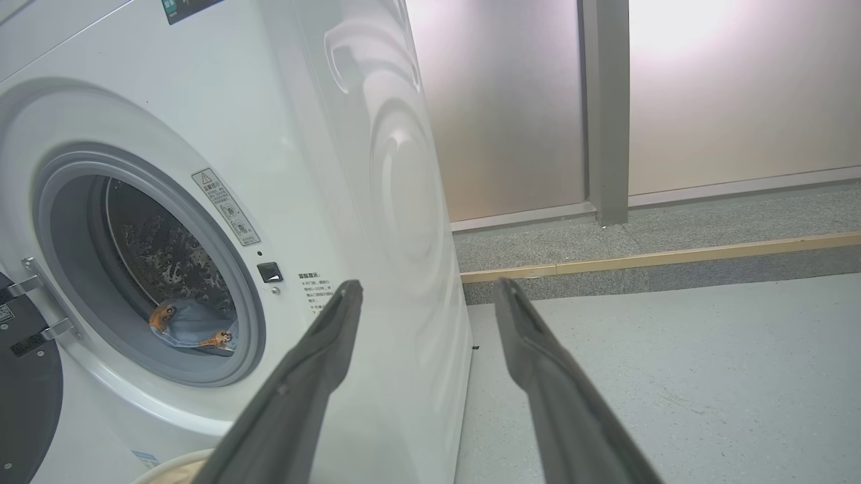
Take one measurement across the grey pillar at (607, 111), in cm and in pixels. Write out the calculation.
Real size ~ 12.6 cm
Endpoints: (585, 112), (629, 111)
Apparent size = sqrt((629 - 585)**2 + (112 - 111)**2) = 44 px
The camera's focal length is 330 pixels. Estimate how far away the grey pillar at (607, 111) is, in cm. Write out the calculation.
Depth = focal length * real size / apparent size = 330 * 12.6 / 44 = 94.5 cm
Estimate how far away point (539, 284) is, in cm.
99.5
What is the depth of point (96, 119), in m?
0.31
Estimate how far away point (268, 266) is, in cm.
34.6
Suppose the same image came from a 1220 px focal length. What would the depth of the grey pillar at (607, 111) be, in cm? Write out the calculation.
Depth = focal length * real size / apparent size = 1220 * 12.6 / 44 = 349.4 cm
